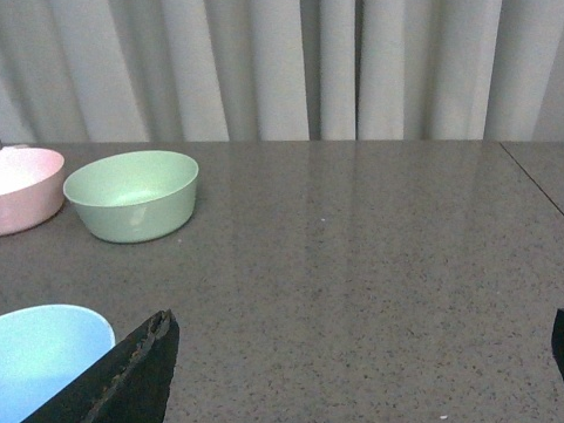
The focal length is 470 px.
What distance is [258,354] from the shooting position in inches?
11.74

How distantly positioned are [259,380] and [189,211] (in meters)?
0.21

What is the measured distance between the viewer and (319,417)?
255 mm

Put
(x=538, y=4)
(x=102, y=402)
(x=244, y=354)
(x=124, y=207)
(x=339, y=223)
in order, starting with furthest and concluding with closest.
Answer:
(x=538, y=4), (x=339, y=223), (x=124, y=207), (x=244, y=354), (x=102, y=402)

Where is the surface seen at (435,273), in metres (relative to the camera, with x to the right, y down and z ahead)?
(0.122, 0.050, 0.363)

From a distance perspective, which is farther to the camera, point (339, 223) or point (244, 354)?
point (339, 223)

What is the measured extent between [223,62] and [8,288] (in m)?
0.37

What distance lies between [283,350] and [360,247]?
133 mm

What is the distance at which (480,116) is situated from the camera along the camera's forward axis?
2.001 feet

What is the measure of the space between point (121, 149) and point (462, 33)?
460 millimetres

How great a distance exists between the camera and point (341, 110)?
62.0cm

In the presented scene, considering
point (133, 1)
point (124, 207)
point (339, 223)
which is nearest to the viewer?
point (124, 207)

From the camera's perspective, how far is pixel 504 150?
1.903 ft

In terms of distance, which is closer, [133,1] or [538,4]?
[538,4]

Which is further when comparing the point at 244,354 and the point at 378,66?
the point at 378,66

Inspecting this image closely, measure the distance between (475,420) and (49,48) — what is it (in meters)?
0.64

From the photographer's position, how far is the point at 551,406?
25.1 cm

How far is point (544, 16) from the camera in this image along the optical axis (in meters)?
0.54

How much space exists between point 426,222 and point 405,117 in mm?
244

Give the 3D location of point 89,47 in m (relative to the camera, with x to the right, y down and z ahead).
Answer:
(-0.236, -0.202, 0.592)

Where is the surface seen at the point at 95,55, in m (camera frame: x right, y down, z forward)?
(-0.231, -0.194, 0.597)

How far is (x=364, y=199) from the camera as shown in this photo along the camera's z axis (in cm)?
47.8

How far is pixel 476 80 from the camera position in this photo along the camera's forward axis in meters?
0.58
